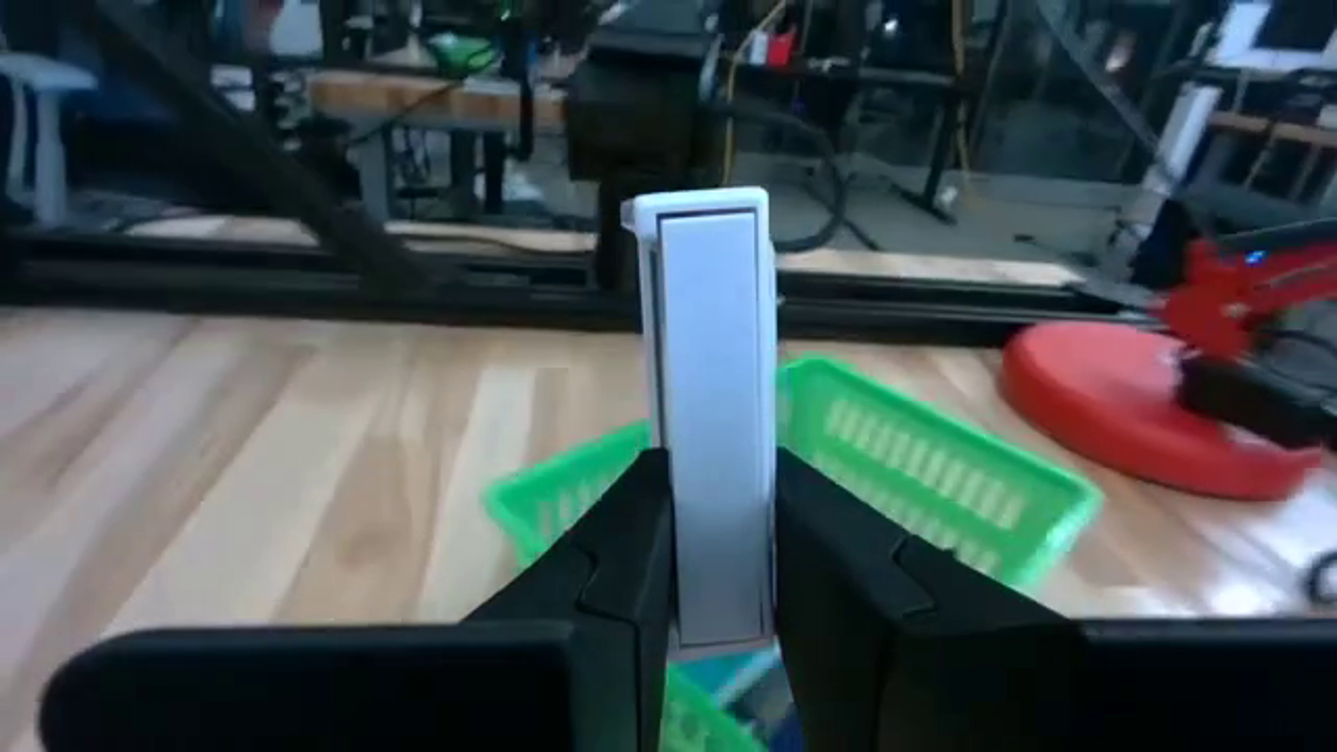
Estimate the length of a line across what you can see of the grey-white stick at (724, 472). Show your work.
Real size ≈ 6.0 cm
Edge pixels: (695, 191), (743, 646)
Size in pixels = √((743 - 695)² + (646 - 191)²) = 458 px
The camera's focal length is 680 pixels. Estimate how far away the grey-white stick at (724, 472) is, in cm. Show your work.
Depth = focal length · real size / size in pixels = 680 · 6.0 / 458 = 8.9 cm
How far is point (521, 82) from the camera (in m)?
1.315
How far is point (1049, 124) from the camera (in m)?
4.238
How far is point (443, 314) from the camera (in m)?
0.393
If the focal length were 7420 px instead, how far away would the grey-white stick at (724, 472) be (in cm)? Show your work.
Depth = focal length · real size / size in pixels = 7420 · 6.0 / 458 = 97.2 cm
